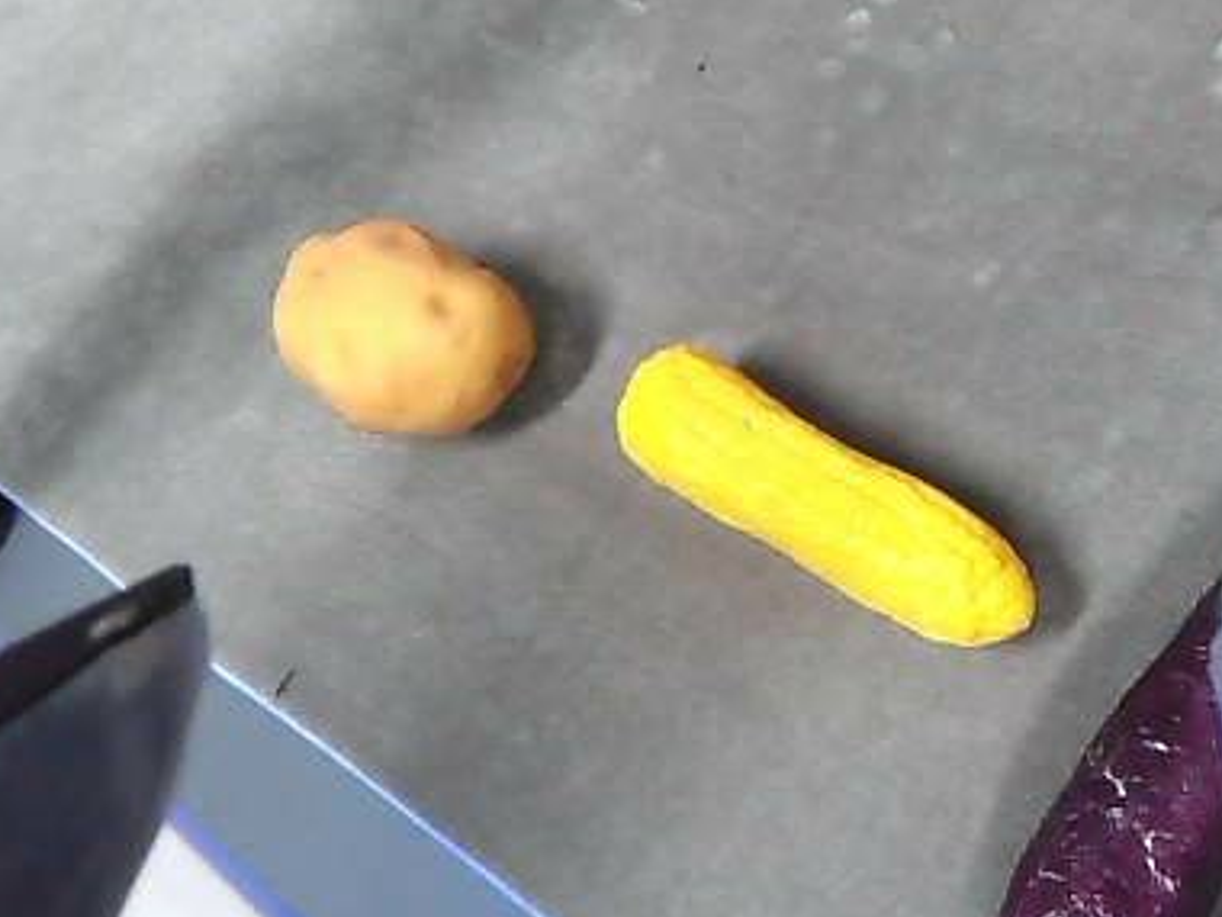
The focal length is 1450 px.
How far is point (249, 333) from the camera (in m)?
0.54
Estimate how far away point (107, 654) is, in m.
0.11
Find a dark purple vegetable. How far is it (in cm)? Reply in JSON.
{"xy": [1123, 867], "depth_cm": 29.4}
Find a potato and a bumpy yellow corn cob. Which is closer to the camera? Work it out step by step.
Potato: at (403, 329), depth ≈ 43.3 cm
Bumpy yellow corn cob: at (879, 535), depth ≈ 35.7 cm
Depths: 35.7 < 43.3
Closer: bumpy yellow corn cob
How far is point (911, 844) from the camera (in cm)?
35.1
